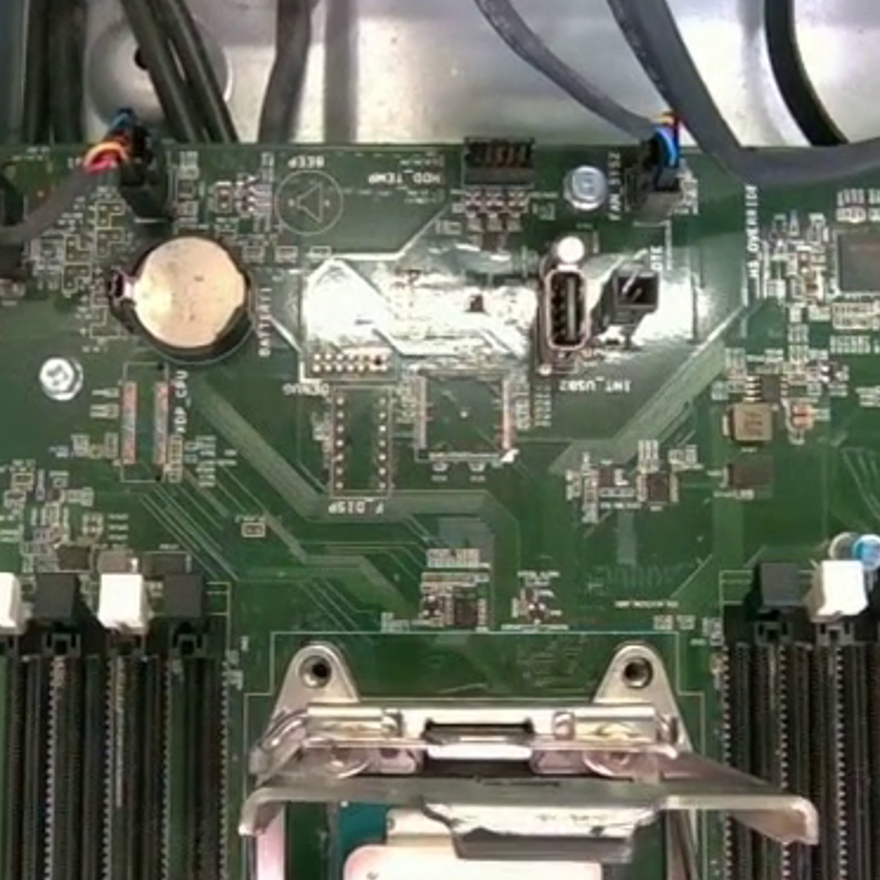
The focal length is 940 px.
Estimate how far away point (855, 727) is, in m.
0.159
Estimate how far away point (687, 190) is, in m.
0.171
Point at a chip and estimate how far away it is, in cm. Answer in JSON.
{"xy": [866, 251], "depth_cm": 16.9}
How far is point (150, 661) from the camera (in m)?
0.160
